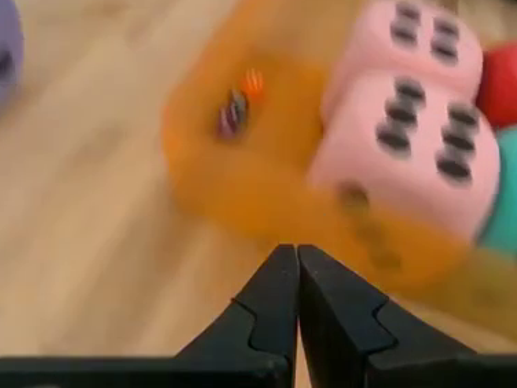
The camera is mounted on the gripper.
<question>Is a gripper opening of 5 centimetres wide enough to fit around the pink die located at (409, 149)? Write 1 for yes and 0 for no.</question>
<answer>0</answer>
<question>To sit in the horizontal centre of the image, should the pink die move right or left?</question>
<answer>left</answer>
